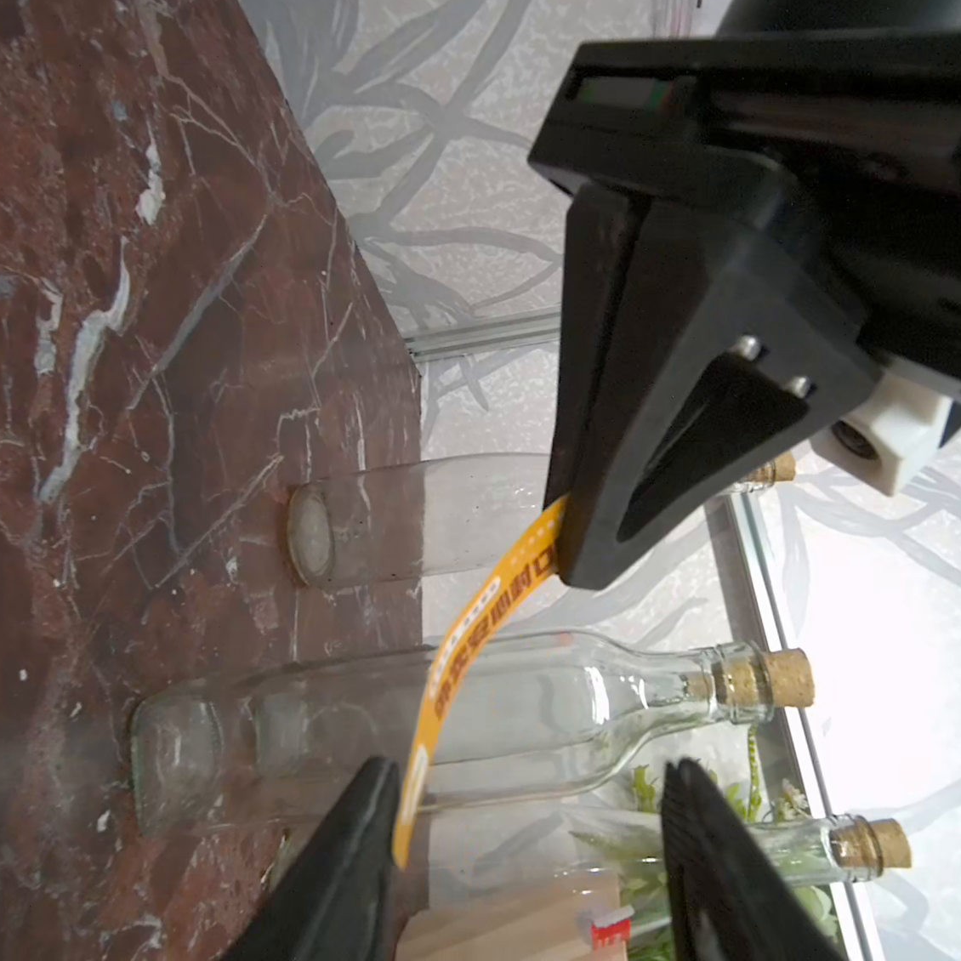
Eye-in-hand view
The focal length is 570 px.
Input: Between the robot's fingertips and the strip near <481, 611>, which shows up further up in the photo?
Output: the strip near <481, 611>
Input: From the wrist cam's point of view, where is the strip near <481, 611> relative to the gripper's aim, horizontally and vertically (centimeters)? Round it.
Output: left by 1 cm, then up by 1 cm
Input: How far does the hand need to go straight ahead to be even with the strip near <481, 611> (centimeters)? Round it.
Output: 3 cm
